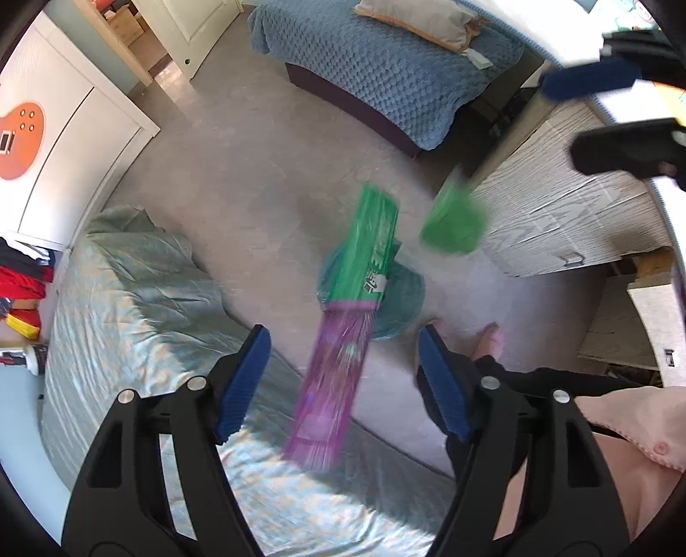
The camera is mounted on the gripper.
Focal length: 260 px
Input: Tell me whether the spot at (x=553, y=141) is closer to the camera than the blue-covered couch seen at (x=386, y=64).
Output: yes
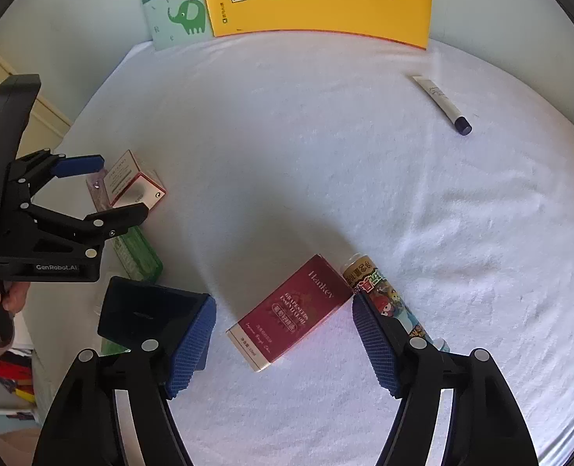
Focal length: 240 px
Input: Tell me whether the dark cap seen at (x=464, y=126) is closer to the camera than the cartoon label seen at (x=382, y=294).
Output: no
